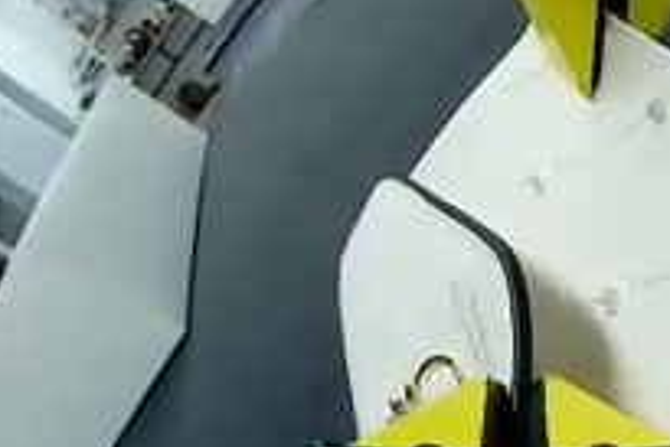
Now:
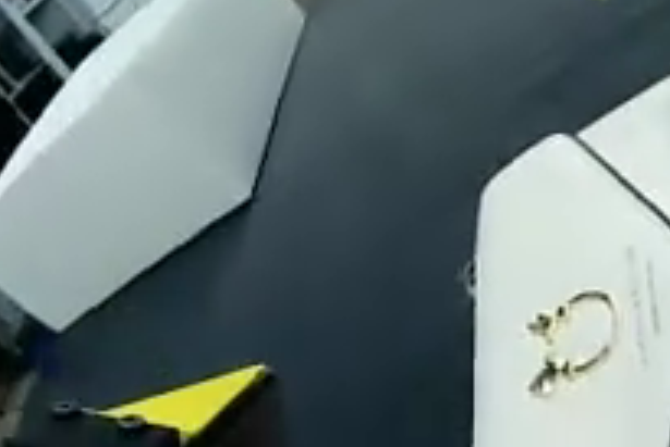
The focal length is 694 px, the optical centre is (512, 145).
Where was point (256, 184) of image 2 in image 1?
[188, 318]
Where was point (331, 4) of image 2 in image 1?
[229, 116]
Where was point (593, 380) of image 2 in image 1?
out of view
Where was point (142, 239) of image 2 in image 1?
[102, 409]
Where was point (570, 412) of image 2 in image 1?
out of view
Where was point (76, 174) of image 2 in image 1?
[17, 363]
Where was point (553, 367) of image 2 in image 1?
out of view
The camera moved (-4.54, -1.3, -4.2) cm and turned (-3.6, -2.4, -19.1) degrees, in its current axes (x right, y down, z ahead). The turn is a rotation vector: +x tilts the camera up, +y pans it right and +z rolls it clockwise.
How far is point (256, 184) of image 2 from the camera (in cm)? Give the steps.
Match in image 1: (188, 318)
Lens distortion: too large to triangulate
Depth by eye ~ 55.8 cm
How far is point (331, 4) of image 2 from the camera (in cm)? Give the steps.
Match in image 1: (229, 116)
Lens distortion: too large to triangulate
Depth by eye ~ 84.2 cm
